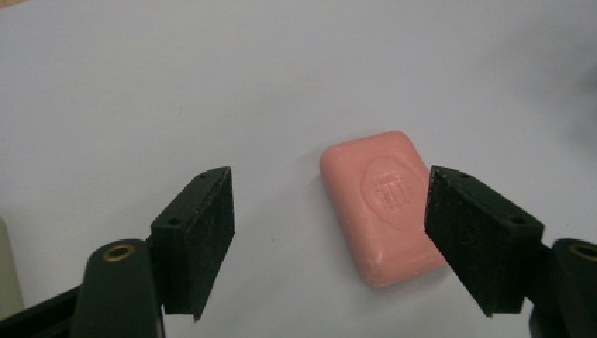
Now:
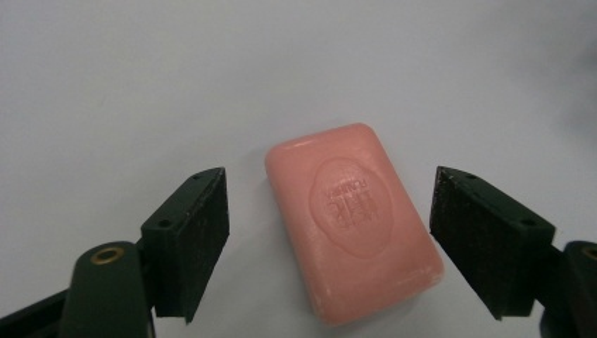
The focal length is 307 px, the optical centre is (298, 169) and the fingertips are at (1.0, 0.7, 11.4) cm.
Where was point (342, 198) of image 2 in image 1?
[387, 187]
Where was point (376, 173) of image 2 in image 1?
[412, 169]
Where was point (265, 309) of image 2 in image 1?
[320, 276]
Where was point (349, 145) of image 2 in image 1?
[390, 147]
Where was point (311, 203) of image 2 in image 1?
[362, 190]
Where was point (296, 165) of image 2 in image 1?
[348, 161]
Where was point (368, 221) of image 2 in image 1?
[408, 204]
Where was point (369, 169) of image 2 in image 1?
[406, 166]
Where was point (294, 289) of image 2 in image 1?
[344, 262]
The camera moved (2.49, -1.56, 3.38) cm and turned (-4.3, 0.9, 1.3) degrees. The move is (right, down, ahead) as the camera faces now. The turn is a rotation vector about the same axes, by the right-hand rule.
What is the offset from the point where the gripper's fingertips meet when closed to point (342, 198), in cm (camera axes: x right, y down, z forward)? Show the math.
Same point in image 1: (387, 187)
Lens distortion: small
Corrected for the turn = (387, 187) rotated by (4.3, -0.9, -1.3) degrees = (382, 162)
Shift in x = 382 - 342 = 40 px
Pixels from centre = 382 - 298 = 84 px
Depth = (focal length · move right - pixels from centre · move ahead) / shift = (307 · 2.49 - 84 · 3.38) / 40 = (764.43 - 283.92) / 40 = 480.51 / 40 = 12.0 cm
Right of the camera = (x - centre x) · depth / focal length = (342 - 298) · 12.0 / 307 = 1.7 cm
Down from the camera = (y - centre y) · depth / focal length = (198 - 169) · 12.0 / 307 = 1.1 cm
Offset = (right, down, depth) - fingertips = (1.7, 1.1, 12.0) - (1.0, 0.7, 11.4) = (0.7, 0.4, 0.6) cm
Between the fingers? yes
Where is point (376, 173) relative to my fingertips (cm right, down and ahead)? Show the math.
Same point in image 1: (412, 169)
Lens distortion: small
Corrected for the turn = (412, 169) rotated by (4.3, -0.9, -1.3) degrees = (407, 143)
Shift in x = 407 - 376 = 31 px
Pixels from centre = 407 - 298 = 109 px
Depth = (focal length · move right - pixels from centre · move ahead) / shift = (307 · 2.49 - 109 · 3.38) / 31 = (764.43 - 368.42) / 31 = 396.01 / 31 = 12.8 cm
Right of the camera = (x - centre x) · depth / focal length = (376 - 298) · 12.8 / 307 = 3.3 cm
Down from the camera = (y - centre y) · depth / focal length = (173 - 169) · 12.8 / 307 = 0.2 cm
Offset = (right, down, depth) - fingertips = (3.3, 0.2, 12.8) - (1.0, 0.7, 11.4) = (2.3, -0.5, 1.4) cm
Between the fingers? no
